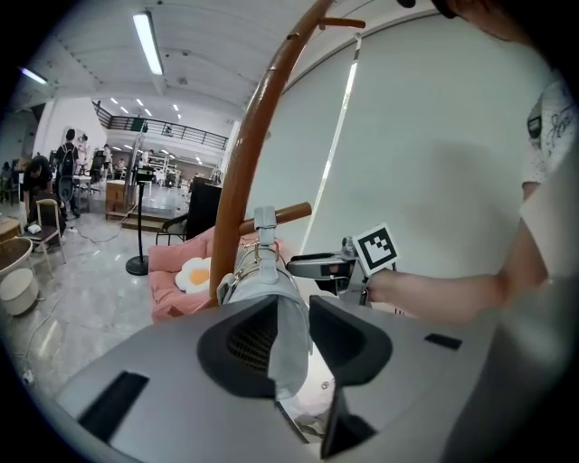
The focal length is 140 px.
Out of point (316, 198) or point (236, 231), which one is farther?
point (316, 198)

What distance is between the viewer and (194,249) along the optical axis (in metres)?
0.879

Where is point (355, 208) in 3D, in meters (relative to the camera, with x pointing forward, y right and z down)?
(0.542, 0.268, -0.095)

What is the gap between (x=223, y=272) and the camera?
13.9 centimetres

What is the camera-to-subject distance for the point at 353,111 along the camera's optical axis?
563 millimetres

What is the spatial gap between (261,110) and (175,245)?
43.18 inches

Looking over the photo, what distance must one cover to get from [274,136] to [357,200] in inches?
53.44

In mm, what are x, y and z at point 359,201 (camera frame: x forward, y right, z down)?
(526, 282, -123)

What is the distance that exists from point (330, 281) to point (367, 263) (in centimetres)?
8.9

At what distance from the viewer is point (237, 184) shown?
0.135 m

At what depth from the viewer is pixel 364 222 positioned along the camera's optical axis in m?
0.502

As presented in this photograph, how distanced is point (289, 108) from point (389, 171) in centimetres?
141.9

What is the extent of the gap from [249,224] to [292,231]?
704 millimetres

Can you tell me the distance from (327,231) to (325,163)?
0.393 m

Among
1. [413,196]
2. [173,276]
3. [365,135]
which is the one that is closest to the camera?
[413,196]

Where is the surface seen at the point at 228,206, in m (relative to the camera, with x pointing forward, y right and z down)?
(0.138, -0.068, -0.026)

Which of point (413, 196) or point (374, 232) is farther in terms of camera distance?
point (413, 196)

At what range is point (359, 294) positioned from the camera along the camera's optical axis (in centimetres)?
21.5

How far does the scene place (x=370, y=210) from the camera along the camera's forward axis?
0.486 meters

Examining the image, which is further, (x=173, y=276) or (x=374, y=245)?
(x=173, y=276)

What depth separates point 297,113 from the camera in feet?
3.446

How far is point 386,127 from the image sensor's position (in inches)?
16.81

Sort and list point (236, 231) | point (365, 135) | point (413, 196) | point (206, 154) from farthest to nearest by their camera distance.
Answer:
point (206, 154) > point (365, 135) > point (413, 196) > point (236, 231)
